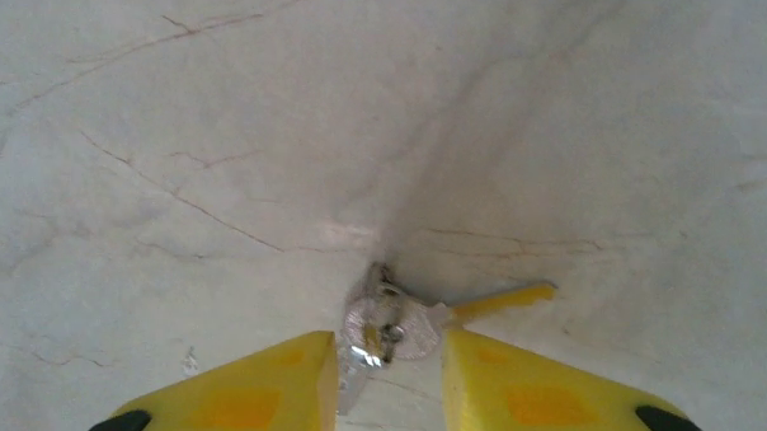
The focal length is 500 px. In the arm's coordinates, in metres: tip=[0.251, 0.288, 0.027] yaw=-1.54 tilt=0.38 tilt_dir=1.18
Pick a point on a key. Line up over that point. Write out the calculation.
Key: at (389, 321)
Going straight down, the gripper lands at: (408, 319)
Error right in the image: about -0.004 m
Error up in the image: about 0.000 m
Image right, in the arm's axes = (cos(yaw), sin(yaw)) = (cos(-1.54), sin(-1.54)) = (0.031, -1.000)
Image up, in the arm's axes = (-sin(yaw), cos(yaw)) = (1.000, 0.031)
Move = error right * image right + error up * image up = -0.004 * (0.031, -1.000) + 0.000 * (1.000, 0.031) = (0.000, 0.004) m
Target = tip + move = (0.251, 0.288) + (0.000, 0.004) = (0.251, 0.292) m
Distance to move = sqrt(0.000^2 + 0.004^2) = 0.004 m
Already lined up (within 0.02 m)? 0.004 < 0.02, so yes
